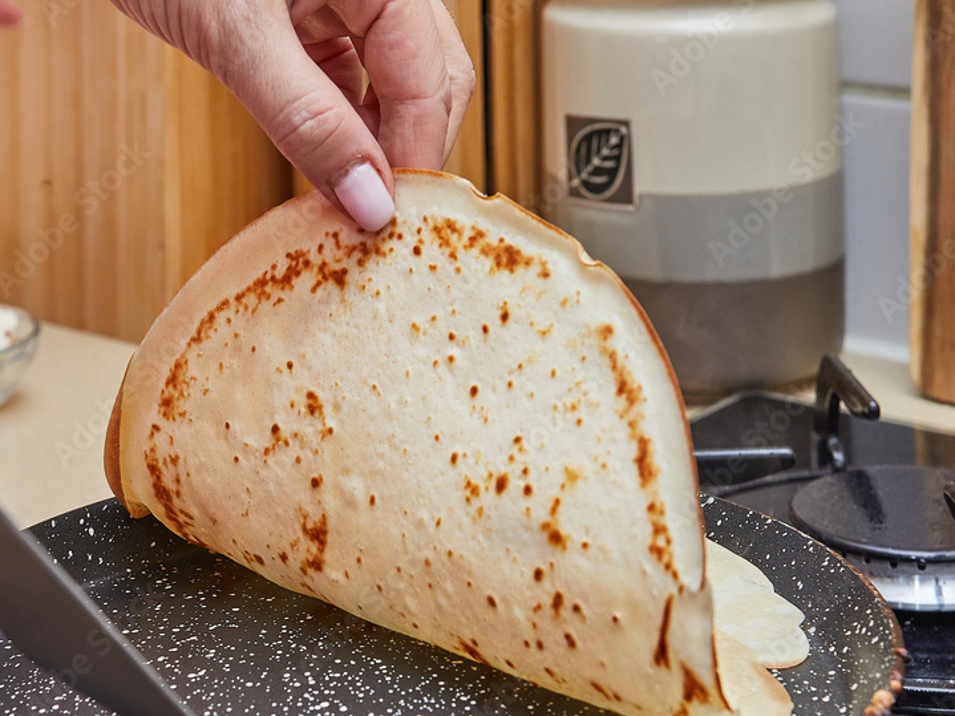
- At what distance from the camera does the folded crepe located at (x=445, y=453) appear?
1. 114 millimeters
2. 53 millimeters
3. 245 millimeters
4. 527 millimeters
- 4
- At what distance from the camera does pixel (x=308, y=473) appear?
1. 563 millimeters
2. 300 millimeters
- 1
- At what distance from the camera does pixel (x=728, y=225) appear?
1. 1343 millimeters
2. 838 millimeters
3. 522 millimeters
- 2
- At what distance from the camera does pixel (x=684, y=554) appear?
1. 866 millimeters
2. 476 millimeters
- 2
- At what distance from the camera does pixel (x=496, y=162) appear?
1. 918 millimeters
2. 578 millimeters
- 1
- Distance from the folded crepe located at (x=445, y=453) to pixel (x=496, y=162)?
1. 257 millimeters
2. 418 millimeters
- 2
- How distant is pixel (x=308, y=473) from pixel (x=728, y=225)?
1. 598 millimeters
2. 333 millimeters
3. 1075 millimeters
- 2
